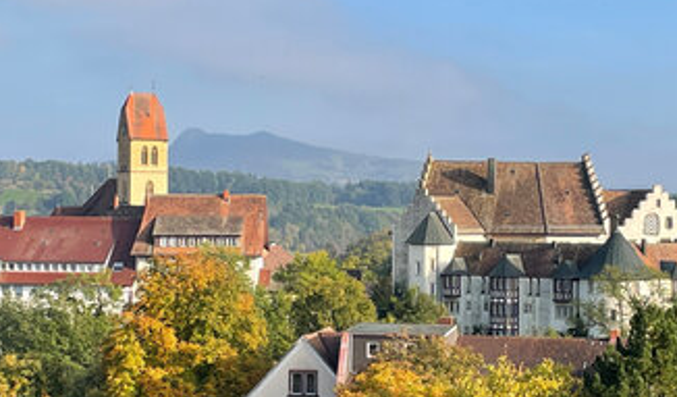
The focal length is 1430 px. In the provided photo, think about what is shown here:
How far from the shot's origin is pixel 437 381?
4287 centimetres

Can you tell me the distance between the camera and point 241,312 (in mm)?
60106

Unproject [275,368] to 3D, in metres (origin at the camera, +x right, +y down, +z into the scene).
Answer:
(-2.40, 6.46, 54.09)

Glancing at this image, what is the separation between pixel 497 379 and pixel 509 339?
27415 millimetres

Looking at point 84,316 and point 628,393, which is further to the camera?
point 84,316

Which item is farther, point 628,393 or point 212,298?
point 212,298

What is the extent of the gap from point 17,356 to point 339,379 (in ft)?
82.0

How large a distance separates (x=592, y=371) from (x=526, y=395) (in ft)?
8.29

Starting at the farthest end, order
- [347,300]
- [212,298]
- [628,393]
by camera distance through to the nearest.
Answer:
1. [347,300]
2. [212,298]
3. [628,393]

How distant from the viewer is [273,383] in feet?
178

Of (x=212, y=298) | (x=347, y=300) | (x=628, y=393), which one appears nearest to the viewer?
(x=628, y=393)

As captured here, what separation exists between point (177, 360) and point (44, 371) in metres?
12.4

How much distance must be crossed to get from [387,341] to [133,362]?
1221cm

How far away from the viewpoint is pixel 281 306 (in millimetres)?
75862

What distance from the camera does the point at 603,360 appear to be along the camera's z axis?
3714cm

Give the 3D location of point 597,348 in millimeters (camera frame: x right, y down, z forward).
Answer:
(11109, 6425, 61127)

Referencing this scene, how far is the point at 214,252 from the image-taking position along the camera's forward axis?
74.5 m

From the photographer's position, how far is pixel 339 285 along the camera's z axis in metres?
78.4

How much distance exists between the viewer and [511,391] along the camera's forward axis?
117ft

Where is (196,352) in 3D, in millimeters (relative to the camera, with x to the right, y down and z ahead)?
(-5809, 6279, 58246)

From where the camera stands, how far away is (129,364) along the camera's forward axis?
190ft

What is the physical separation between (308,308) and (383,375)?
31749 mm
